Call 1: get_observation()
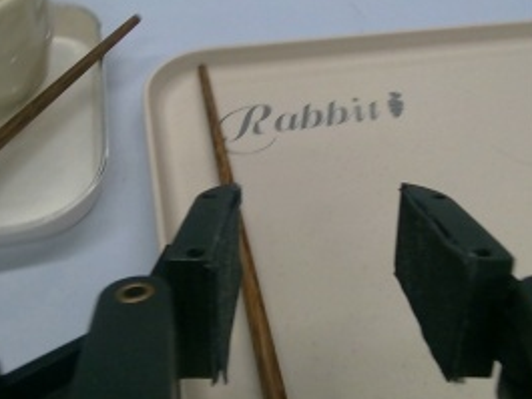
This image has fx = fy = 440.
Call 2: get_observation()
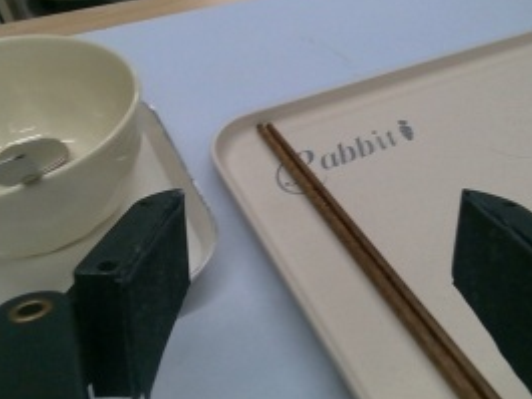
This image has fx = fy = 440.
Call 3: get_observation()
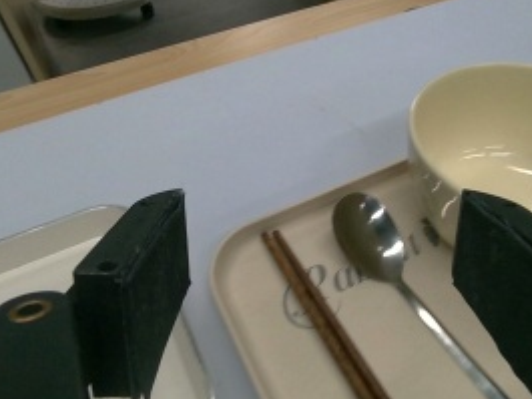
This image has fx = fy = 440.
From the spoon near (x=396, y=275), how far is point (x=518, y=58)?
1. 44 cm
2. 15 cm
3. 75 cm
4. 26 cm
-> 4
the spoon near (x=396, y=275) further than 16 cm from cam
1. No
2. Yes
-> 2
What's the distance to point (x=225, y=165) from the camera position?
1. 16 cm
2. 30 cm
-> 2
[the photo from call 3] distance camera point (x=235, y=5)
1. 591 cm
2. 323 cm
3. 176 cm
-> 3
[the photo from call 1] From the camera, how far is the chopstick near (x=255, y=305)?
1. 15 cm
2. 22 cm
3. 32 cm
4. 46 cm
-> 1
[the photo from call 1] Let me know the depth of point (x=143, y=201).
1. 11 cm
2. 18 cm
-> 2
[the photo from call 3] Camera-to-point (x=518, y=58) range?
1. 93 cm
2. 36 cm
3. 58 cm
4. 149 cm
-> 2
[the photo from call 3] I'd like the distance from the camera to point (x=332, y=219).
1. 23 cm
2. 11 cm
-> 1
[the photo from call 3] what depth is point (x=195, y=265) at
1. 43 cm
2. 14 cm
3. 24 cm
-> 3
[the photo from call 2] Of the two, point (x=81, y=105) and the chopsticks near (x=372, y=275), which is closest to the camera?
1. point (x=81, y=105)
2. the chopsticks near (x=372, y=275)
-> 2
